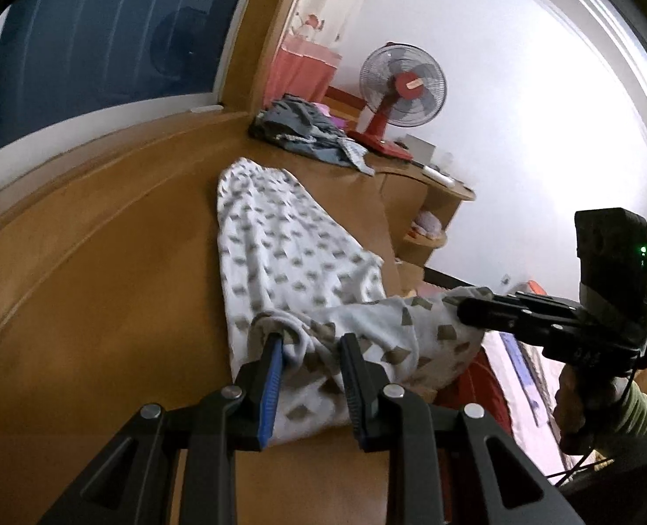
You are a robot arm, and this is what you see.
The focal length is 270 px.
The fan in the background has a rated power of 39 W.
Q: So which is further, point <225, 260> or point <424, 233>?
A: point <424, 233>
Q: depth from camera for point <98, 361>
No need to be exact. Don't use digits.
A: six inches
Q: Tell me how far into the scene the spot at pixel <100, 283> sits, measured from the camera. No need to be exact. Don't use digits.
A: eight inches
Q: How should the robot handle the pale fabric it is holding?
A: Grip it gently by the edges and keep it lightly taut, so it can be spread flat without stretching.
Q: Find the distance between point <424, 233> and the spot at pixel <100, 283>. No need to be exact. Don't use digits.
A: fifty-seven inches
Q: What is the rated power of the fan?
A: 39 W
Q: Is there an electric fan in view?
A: Yes, there is.
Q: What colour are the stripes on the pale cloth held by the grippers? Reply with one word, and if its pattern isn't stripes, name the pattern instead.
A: Spots
